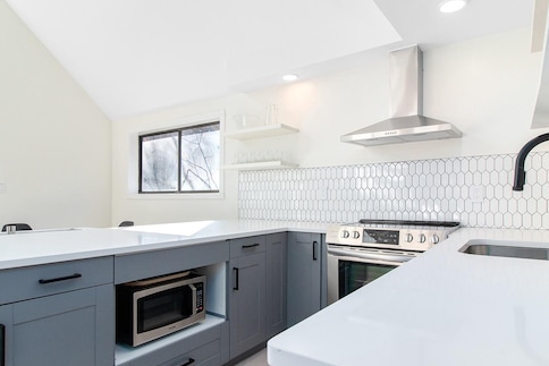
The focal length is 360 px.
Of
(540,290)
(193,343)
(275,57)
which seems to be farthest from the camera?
(275,57)

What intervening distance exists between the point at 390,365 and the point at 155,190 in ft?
15.6

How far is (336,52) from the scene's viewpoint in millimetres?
2892

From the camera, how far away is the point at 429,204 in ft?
8.97

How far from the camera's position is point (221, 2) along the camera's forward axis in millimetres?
3158

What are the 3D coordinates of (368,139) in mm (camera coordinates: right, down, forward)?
(676, -309, 2660)

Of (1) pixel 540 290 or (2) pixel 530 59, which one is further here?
(2) pixel 530 59

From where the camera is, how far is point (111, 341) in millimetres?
1582

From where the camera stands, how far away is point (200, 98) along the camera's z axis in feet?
13.6

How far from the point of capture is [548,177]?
2.36 meters

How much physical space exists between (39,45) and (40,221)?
219 cm

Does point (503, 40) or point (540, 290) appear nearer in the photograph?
point (540, 290)

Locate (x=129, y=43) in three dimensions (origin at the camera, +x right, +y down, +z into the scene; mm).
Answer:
(-1583, -1515, 3963)

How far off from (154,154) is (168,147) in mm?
314

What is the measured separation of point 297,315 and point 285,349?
7.80 feet

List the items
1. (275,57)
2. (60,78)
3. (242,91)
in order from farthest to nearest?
1. (60,78)
2. (242,91)
3. (275,57)

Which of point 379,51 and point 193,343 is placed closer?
point 193,343

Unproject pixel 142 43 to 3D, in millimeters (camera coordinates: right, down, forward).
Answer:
(-1417, -1484, 3884)

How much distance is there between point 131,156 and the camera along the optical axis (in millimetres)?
4983

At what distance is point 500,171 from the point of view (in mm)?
2501

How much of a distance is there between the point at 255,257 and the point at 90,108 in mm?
3840

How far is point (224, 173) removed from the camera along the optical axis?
13.1ft

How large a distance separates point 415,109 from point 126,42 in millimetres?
3103
